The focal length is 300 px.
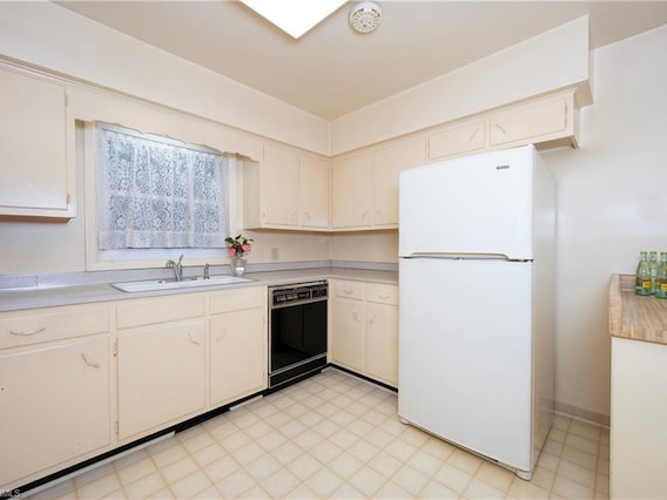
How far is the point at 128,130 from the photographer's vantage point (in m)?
2.15

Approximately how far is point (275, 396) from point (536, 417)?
5.71 feet

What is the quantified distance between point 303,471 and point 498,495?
37.4 inches

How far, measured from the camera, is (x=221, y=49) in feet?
6.54

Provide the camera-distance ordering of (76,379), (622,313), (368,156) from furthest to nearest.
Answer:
(368,156), (76,379), (622,313)

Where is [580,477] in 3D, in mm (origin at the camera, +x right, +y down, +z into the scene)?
(1252, 1150, 1473)

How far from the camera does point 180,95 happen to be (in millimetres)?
2105

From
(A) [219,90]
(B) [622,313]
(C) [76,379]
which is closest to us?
(B) [622,313]

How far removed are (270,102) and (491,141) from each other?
5.89 ft

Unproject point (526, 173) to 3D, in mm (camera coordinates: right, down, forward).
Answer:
(928, -369, 1407)

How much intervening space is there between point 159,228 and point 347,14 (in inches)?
74.3

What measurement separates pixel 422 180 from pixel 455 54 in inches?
36.2

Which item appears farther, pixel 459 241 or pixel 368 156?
pixel 368 156

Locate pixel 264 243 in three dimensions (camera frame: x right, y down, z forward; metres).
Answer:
(-0.66, -0.06, 2.95)

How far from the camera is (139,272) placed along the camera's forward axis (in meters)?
2.20

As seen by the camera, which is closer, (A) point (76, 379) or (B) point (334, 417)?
(A) point (76, 379)

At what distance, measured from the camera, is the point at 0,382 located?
1.37m

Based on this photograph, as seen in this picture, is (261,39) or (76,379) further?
(261,39)

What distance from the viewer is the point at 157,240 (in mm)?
2295

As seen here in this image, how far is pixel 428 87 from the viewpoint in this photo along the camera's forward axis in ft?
7.50

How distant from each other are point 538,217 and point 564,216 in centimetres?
75

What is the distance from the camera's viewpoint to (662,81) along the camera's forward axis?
1.67 m

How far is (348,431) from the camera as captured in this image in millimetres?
1907
